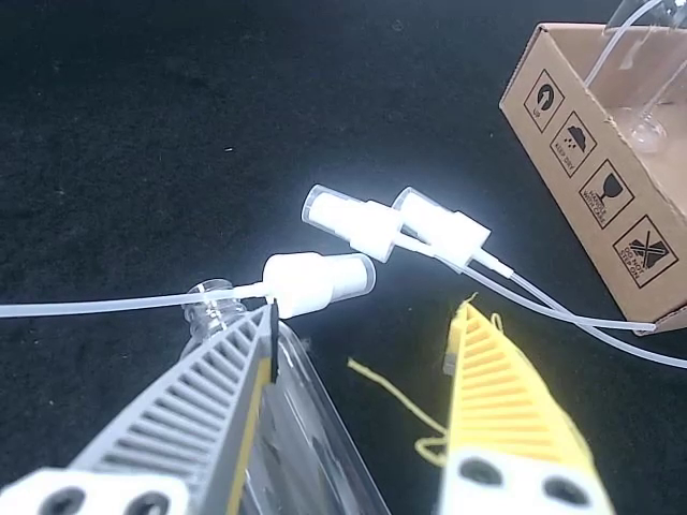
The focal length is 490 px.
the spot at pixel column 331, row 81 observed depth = 11.9 inches
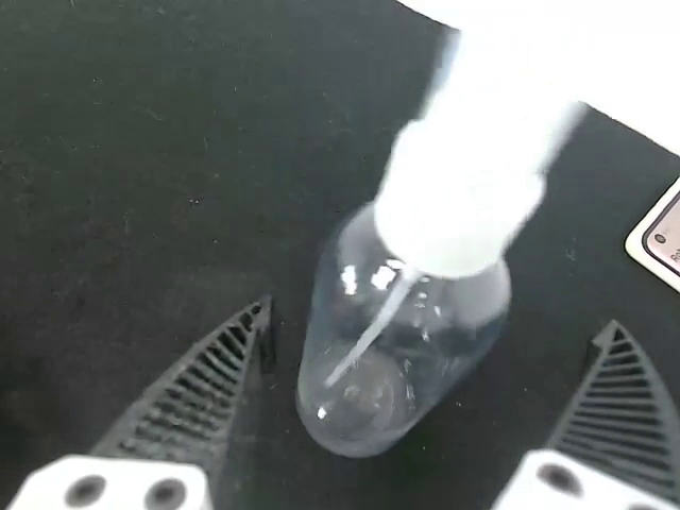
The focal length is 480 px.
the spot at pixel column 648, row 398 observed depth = 3.6 inches
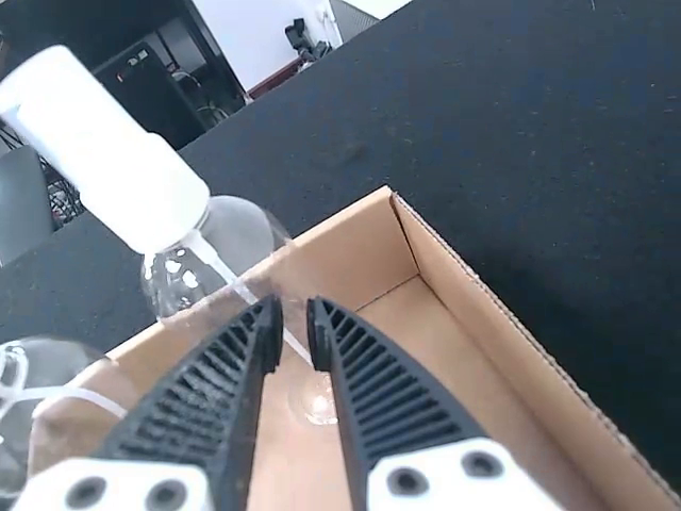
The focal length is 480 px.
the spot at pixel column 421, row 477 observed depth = 3.0 inches
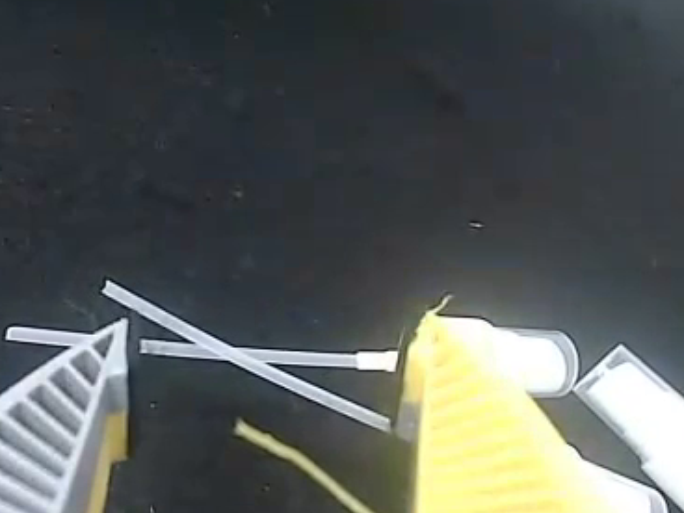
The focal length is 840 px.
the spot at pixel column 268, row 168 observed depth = 9.5 inches
